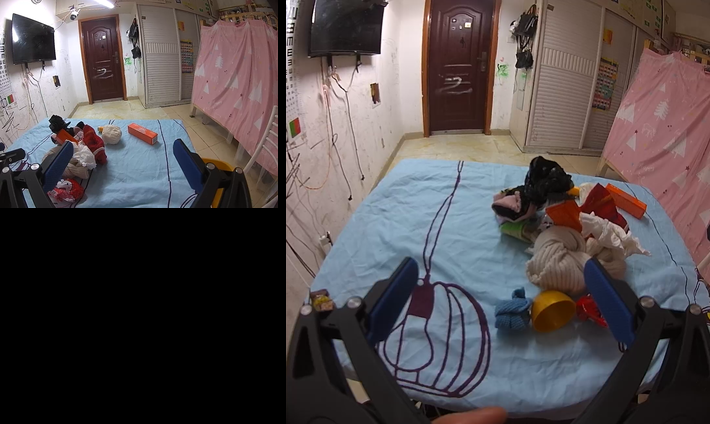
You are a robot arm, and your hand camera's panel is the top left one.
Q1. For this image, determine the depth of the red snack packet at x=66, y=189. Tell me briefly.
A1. It's about 152mm away.

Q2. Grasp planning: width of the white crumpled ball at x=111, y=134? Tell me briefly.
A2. 49mm or so.

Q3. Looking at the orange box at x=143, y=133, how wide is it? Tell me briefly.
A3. Approximately 34mm.

